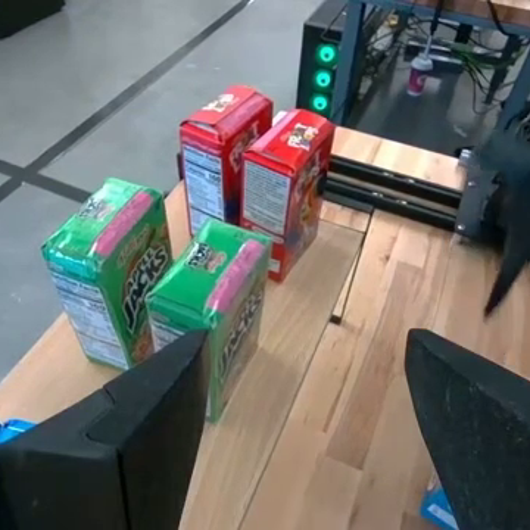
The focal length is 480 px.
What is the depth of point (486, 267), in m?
0.646
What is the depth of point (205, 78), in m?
2.706
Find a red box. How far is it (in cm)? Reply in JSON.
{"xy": [230, 122], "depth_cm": 35.4}
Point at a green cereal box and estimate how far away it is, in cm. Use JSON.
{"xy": [106, 252], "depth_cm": 26.7}
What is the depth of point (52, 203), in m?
1.935
